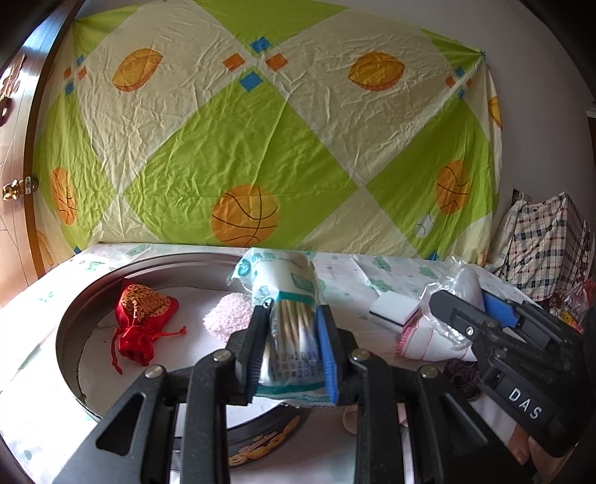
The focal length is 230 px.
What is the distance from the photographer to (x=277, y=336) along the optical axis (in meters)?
0.101

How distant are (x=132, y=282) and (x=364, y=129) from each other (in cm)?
50.5

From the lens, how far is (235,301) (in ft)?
0.800

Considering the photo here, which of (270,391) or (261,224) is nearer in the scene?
(270,391)

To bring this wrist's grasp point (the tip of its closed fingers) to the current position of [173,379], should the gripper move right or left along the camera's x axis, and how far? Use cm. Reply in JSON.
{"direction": "left", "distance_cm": 4.4}

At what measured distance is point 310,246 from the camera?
1.747 ft

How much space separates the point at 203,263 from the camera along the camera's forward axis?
0.305 m

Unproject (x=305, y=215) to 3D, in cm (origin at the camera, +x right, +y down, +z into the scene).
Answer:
(3.0, -8.6, 49.0)

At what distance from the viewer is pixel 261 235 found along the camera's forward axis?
50.0 cm

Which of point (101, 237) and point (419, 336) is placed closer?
point (419, 336)

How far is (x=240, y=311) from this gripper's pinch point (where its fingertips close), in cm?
11.3

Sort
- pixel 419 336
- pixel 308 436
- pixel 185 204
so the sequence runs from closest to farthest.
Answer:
pixel 308 436
pixel 419 336
pixel 185 204

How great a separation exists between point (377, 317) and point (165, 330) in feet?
0.890

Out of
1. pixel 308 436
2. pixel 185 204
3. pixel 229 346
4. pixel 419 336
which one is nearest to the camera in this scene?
pixel 229 346

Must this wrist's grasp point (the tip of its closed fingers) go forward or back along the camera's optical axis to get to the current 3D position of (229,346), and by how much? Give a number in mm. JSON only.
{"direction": "back", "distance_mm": 42}

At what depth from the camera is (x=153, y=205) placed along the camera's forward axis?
43.3cm

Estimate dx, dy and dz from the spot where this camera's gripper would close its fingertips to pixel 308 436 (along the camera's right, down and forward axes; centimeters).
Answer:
(1.4, 10.8, 0.6)

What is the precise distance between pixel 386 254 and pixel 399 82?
0.440m

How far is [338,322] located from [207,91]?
488mm

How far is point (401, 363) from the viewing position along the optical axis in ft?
0.703

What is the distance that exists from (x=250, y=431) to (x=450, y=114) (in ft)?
2.334

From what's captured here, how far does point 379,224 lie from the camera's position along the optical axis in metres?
0.527

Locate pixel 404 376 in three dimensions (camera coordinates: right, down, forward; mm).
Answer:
(42, 46, 69)

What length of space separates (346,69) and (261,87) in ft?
0.624

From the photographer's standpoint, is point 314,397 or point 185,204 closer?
point 314,397

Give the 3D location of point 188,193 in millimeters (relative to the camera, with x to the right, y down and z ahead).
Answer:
(-217, -129, 433)

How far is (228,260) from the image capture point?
0.305m
